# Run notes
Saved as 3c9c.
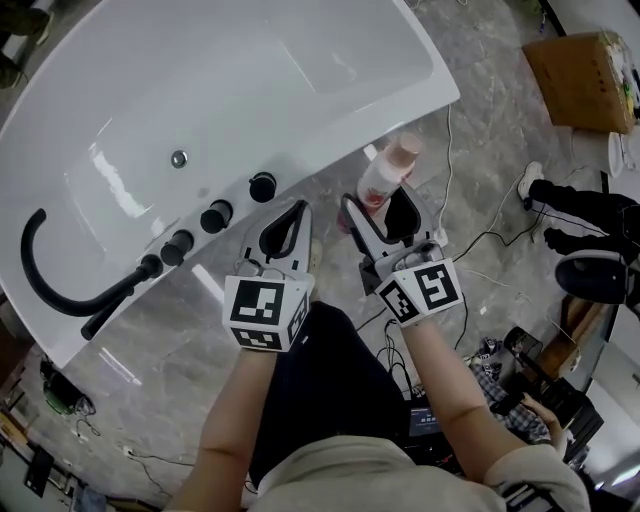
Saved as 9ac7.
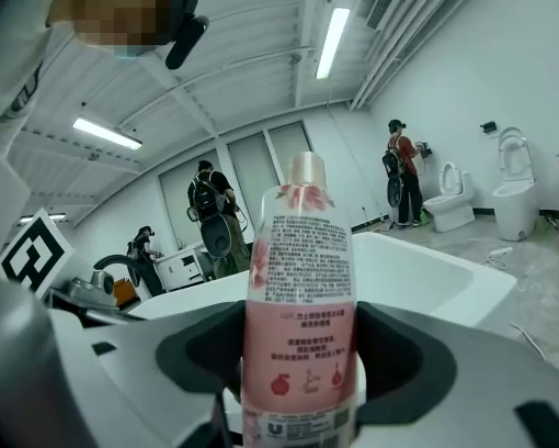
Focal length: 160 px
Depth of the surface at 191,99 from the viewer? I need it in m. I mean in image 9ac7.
2.08

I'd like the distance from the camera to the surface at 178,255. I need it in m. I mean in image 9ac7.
2.95

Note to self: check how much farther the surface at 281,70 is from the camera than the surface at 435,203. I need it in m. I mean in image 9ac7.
0.60

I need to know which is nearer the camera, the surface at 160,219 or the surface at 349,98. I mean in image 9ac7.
surface at 349,98

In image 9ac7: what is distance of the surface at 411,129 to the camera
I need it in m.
2.08

